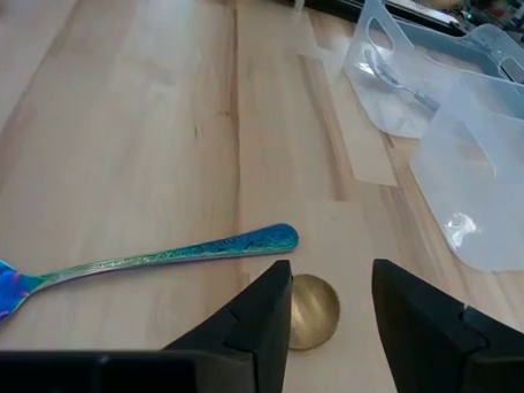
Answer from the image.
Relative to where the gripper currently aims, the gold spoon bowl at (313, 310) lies 0.2 inches to the left and 2.4 inches down.
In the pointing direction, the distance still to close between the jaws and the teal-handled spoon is 3.7 inches.
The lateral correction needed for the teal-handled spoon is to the left.
